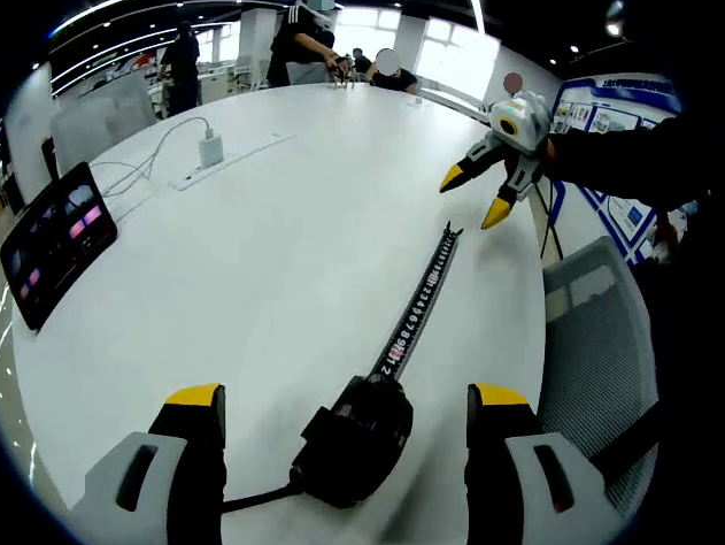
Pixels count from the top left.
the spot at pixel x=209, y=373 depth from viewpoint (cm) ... 16.4
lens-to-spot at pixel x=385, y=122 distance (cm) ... 70.8
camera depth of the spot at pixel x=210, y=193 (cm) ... 30.7
